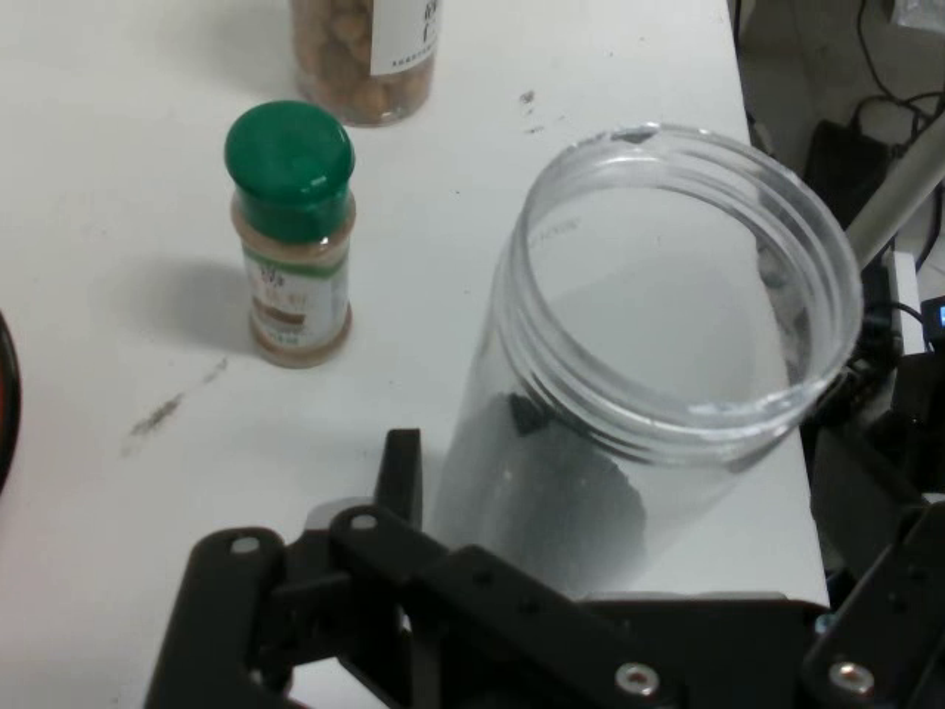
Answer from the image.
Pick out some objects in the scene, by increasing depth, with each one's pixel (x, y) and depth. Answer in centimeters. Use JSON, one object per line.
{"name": "clear plastic jar", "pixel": [529, 389], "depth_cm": 15.6}
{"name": "green-capped spice bottle", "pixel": [290, 164], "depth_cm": 25.0}
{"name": "jar of brown nuts", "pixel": [366, 62], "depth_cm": 36.3}
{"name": "black power adapter", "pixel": [845, 167], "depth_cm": 113.5}

